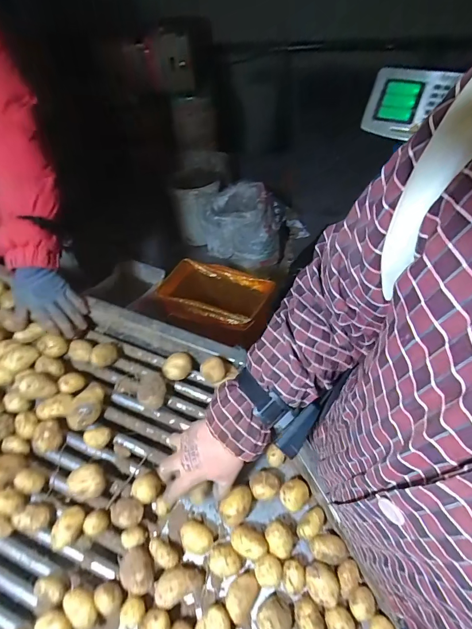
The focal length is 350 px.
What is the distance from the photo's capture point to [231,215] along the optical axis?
1.601 meters

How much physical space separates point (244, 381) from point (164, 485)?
21.5 cm

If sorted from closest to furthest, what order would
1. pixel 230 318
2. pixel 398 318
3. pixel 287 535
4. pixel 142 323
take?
pixel 398 318
pixel 287 535
pixel 142 323
pixel 230 318

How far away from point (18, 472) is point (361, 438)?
505mm

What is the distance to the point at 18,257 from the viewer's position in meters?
0.633

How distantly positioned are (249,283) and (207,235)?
0.680 meters

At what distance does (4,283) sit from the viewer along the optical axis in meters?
0.727

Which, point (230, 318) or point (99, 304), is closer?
point (99, 304)

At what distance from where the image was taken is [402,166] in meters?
0.234

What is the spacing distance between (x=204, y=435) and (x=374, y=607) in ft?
0.956

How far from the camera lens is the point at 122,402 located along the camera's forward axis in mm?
614

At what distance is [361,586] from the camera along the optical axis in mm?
439

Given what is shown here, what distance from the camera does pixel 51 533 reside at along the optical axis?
0.474 metres

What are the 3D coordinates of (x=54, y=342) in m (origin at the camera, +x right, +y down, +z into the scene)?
(-0.325, 0.051, 0.625)

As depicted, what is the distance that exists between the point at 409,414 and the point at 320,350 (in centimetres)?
18.7

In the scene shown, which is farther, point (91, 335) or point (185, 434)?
point (91, 335)

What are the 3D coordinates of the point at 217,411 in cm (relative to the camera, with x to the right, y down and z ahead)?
(-2.3, 11.7, 42.2)

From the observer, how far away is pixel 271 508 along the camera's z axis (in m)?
0.509

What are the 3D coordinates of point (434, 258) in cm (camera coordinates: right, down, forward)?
(11.0, -3.1, 19.3)

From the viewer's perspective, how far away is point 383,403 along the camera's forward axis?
0.233 m

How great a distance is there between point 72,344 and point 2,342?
12.3 centimetres

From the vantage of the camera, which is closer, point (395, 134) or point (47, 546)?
point (47, 546)

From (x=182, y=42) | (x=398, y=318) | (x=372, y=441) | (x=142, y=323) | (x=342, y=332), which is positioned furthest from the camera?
(x=182, y=42)
